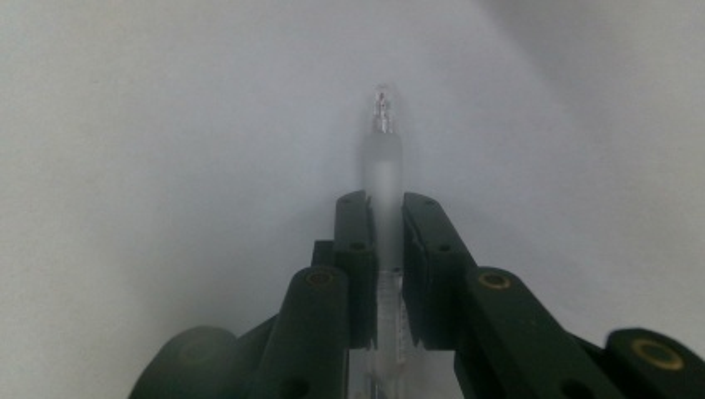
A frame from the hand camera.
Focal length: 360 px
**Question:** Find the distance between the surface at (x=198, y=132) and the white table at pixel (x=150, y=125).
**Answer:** 0.6 inches.

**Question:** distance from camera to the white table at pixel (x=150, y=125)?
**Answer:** 4.6 inches.

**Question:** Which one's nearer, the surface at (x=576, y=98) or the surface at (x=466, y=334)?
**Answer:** The surface at (x=466, y=334).

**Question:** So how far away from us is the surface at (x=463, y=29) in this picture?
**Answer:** 4.7 inches.

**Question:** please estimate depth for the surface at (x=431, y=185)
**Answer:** 4.5 inches.

